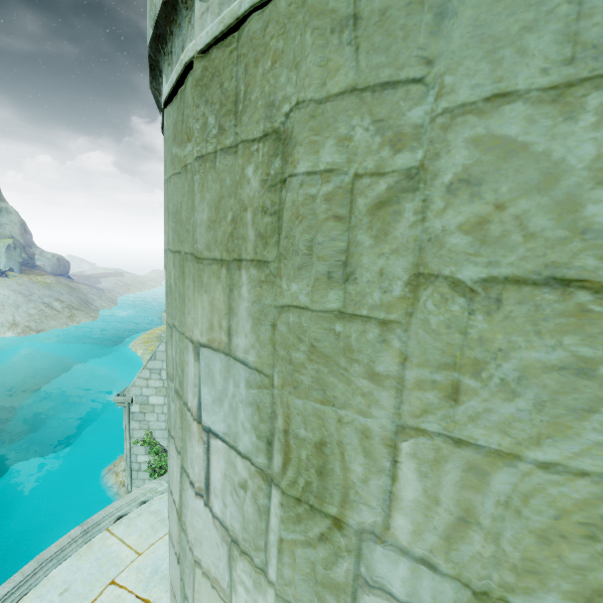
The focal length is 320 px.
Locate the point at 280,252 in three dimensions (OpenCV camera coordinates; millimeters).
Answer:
(-65, -154, 1003)

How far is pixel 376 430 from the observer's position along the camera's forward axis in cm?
88

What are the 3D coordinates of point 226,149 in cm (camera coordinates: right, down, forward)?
(-27, -56, 118)

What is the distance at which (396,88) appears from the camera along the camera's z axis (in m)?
0.76

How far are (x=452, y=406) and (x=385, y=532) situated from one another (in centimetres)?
44

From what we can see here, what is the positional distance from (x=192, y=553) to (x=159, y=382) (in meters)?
9.53

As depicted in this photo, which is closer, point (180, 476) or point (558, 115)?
point (558, 115)

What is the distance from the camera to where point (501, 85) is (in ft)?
2.15

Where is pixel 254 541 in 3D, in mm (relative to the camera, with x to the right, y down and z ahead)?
(-180, 933, 1235)

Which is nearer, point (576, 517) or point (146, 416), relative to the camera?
point (576, 517)

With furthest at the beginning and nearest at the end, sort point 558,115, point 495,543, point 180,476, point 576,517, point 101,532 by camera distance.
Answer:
point 101,532 → point 180,476 → point 495,543 → point 576,517 → point 558,115

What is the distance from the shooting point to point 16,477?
1675cm

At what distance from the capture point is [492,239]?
2.27 feet

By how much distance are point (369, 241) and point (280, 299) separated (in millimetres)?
340

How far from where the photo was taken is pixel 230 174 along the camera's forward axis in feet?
3.86

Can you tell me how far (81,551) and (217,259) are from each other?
360 inches

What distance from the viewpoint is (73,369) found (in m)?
31.8

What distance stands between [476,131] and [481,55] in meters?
0.15

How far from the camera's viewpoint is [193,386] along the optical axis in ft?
4.92

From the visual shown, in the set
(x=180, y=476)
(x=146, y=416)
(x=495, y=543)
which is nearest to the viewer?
(x=495, y=543)

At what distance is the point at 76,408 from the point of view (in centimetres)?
2578

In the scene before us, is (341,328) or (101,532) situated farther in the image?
(101,532)

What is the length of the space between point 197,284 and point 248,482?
833mm
